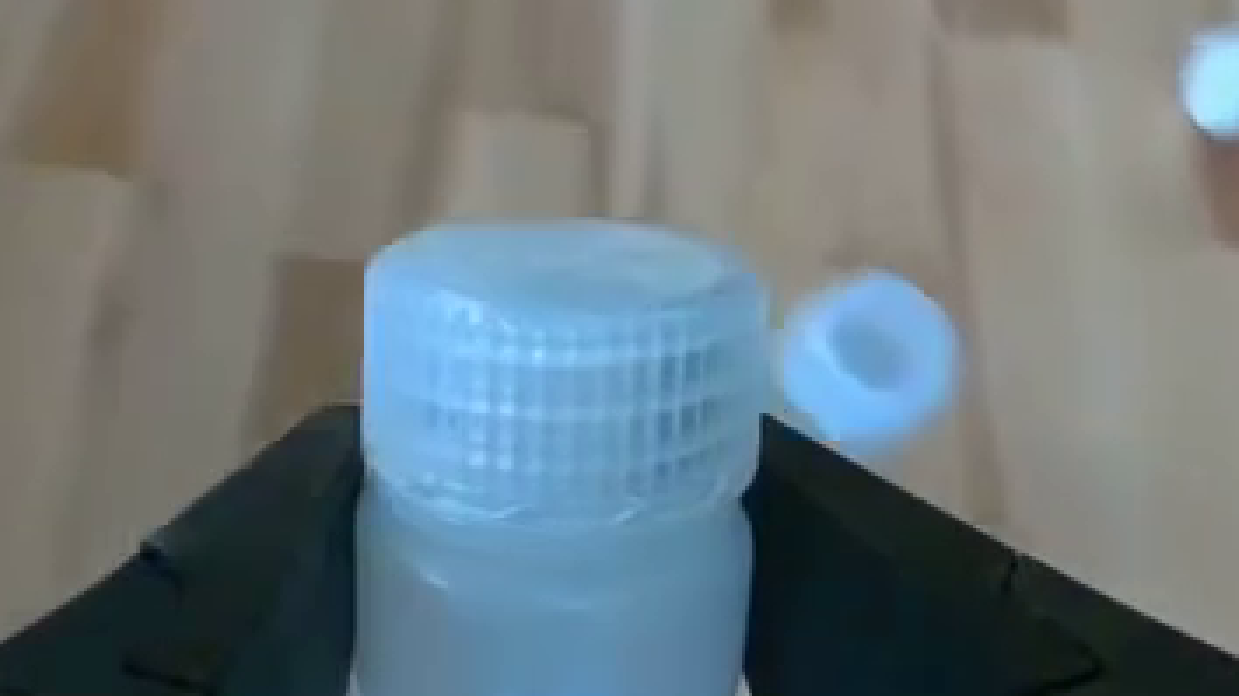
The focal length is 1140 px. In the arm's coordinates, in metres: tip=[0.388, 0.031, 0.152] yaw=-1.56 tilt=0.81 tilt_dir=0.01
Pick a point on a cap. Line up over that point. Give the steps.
Cap: at (561, 372)
Going straight down, the gripper lands at: (560, 465)
Error right in the picture ≈ -0.002 m
Error up in the picture ≈ -0.001 m
Picture right, in the arm's axes = (cos(yaw), sin(yaw)) = (cos(-1.56), sin(-1.56)) = (0.011, -1.000)
Picture up, in the arm's axes = (-sin(yaw), cos(yaw)) = (1.000, 0.011)
Move = error right × picture right + error up × picture up = -0.002 × (0.011, -1.000) + (-0.001) × (1.000, 0.011) = (-0.001, 0.002) m
Goal = tip + move = (0.388, 0.031) + (-0.001, 0.002) = (0.387, 0.033) m
Distance to move = √((-0.001)² + 0.002²) = 0.002 m
Lined up before the move (within 0.02 m)? 0.002 < 0.02, so yes
